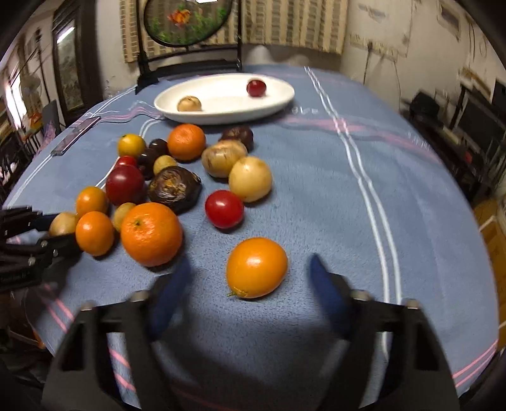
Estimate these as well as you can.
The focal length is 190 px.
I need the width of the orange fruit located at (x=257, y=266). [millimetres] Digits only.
35
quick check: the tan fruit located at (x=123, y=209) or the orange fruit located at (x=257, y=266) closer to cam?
orange fruit
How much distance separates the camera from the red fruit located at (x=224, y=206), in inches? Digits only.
5.4
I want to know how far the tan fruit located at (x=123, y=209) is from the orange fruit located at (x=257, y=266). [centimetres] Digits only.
11.8
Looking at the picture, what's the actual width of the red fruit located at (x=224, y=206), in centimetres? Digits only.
2.7
